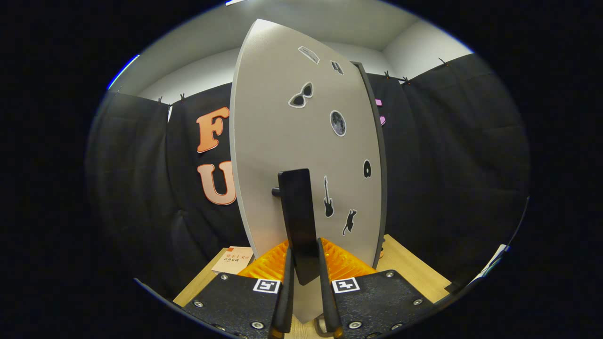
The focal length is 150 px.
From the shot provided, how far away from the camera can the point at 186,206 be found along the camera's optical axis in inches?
27.01

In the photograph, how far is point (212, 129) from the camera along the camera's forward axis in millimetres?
687

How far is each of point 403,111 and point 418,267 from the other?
36.32 inches

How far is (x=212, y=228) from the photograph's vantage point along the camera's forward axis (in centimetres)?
69.5

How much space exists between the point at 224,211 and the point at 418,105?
1370 mm

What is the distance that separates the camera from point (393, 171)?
760 millimetres

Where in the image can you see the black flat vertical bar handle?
[296,212]

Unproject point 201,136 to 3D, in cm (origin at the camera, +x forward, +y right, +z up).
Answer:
(68.6, -57.6, 24.9)

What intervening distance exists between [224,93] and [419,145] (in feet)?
3.987

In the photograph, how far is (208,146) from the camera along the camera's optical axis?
0.688m

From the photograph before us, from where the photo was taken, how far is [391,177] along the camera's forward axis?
0.762 meters

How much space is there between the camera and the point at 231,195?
2.274 feet

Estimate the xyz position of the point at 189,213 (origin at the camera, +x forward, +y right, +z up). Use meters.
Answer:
(0.687, -0.676, -0.256)

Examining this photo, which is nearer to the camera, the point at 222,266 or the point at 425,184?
the point at 222,266

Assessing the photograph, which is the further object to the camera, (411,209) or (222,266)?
(411,209)

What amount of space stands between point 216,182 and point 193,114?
1.712ft

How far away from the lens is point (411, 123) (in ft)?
2.401
